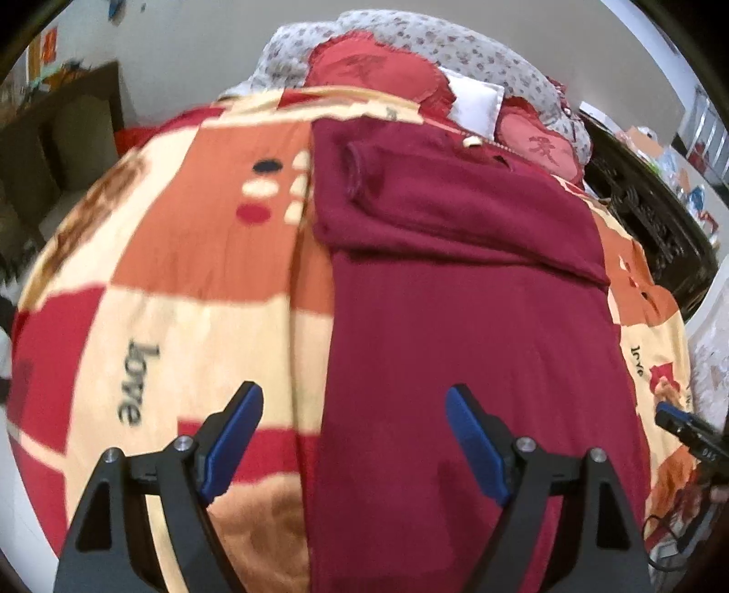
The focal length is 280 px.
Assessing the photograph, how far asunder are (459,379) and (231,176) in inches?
11.33

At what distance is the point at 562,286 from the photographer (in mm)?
258

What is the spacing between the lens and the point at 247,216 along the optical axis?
8.84 inches

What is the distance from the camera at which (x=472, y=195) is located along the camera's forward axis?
0.268m

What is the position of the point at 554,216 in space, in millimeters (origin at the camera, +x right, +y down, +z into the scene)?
(259, -122, 275)

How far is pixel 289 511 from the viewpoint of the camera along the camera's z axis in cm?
12.5

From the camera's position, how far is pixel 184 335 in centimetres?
16.5

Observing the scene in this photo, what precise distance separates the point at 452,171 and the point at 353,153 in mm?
120

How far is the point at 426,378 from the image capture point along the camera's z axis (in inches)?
7.17

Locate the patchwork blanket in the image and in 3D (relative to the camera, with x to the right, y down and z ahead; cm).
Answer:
(182, 256), at (-13.7, -4.5, 19.2)

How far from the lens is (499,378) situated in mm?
191

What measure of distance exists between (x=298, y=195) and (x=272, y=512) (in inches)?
10.00

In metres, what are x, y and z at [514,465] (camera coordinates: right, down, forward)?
(0.048, 0.046, 0.064)

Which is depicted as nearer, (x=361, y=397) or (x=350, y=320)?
(x=361, y=397)

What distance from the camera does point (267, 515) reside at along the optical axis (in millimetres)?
122

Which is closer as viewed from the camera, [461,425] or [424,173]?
[461,425]

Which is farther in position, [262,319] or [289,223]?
[289,223]

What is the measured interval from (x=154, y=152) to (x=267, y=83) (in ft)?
2.240
